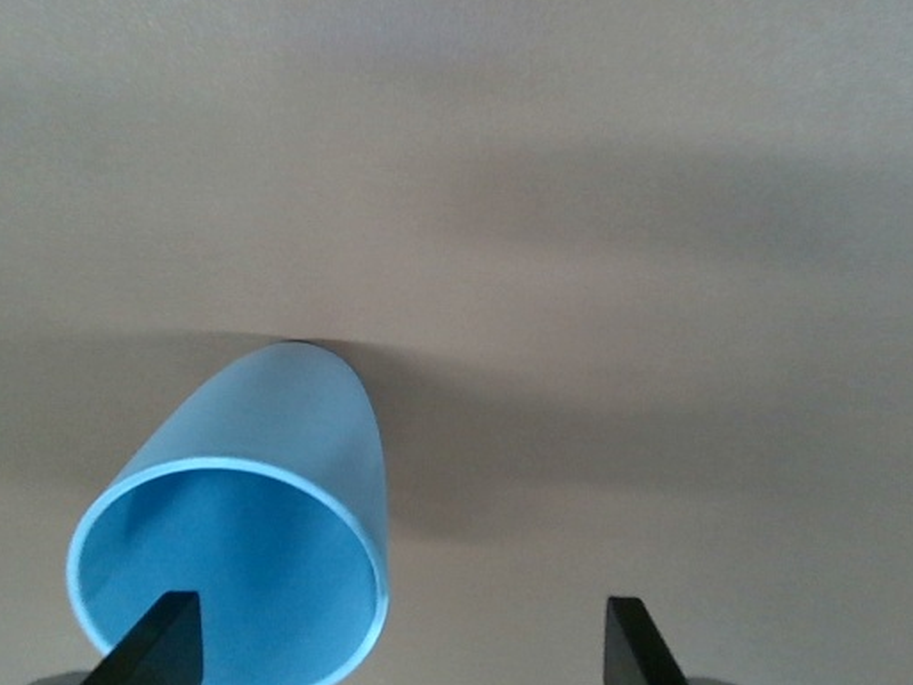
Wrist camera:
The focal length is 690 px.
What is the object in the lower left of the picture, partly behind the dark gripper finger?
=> a blue cup
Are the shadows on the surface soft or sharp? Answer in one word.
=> soft
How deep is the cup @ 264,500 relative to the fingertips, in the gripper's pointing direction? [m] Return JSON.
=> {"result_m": 0.087}
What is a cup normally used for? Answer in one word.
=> drinking
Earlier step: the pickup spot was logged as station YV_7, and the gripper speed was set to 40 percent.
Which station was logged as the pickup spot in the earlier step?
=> station YV_7
